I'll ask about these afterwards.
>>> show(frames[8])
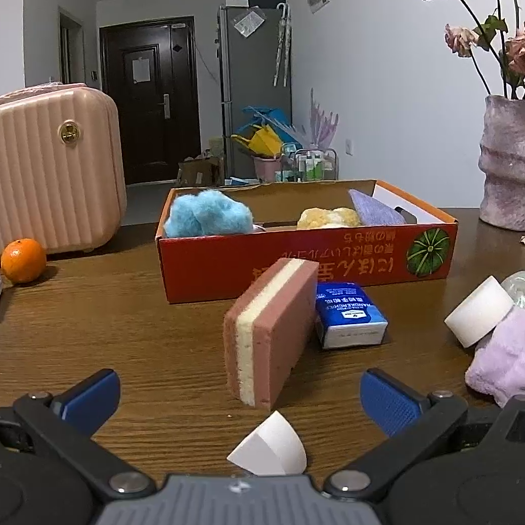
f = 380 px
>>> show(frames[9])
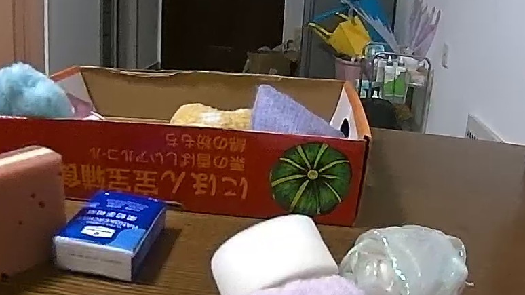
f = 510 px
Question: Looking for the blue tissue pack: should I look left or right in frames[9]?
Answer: left

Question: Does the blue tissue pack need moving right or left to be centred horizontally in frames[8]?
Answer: left

